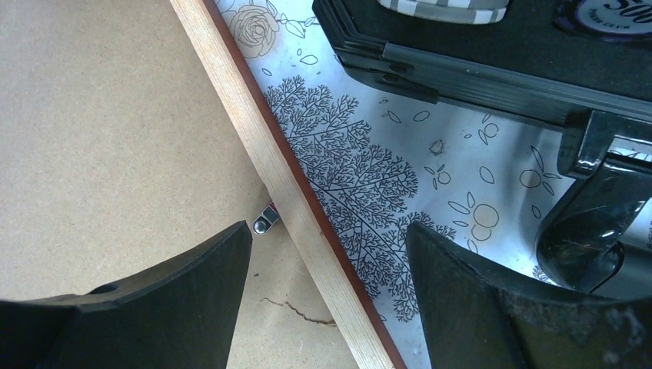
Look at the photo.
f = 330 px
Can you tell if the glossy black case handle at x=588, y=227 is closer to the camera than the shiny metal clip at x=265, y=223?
Yes
